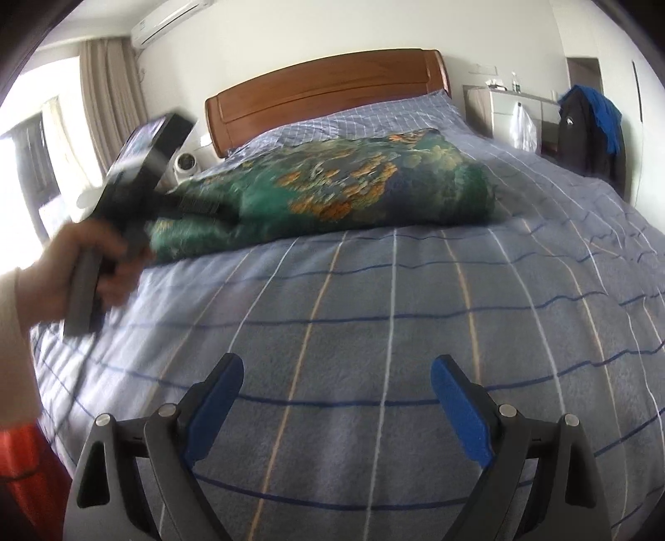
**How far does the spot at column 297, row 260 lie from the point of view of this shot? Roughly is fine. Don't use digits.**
Twenty-four centimetres.

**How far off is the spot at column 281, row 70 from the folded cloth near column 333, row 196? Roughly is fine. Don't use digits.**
One hundred eighty-five centimetres.

